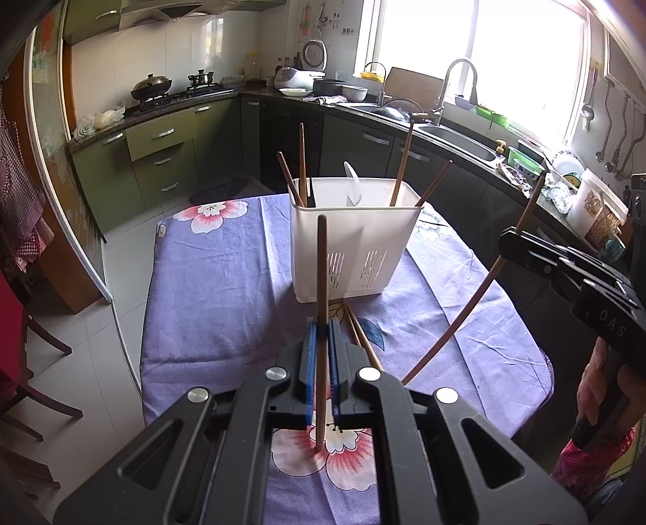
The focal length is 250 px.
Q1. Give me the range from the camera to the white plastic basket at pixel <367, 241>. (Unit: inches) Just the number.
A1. 10.5

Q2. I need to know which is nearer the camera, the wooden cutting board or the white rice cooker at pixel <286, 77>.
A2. wooden cutting board

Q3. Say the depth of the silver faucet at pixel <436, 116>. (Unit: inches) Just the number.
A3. 39.3

